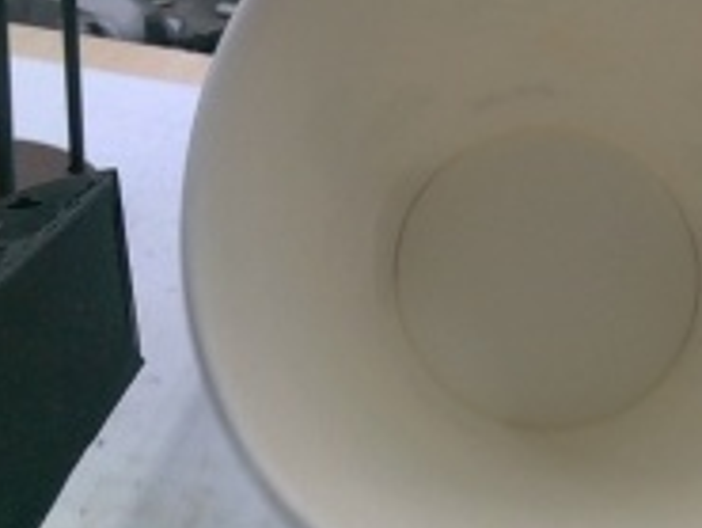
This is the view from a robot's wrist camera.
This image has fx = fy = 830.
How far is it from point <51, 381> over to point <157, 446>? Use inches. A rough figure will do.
Approximately 8 in
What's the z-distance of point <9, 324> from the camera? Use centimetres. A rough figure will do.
Approximately 8 cm
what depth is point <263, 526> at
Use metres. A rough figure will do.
Approximately 0.25 m
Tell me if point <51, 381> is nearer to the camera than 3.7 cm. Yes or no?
No
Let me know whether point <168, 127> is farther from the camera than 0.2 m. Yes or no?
Yes
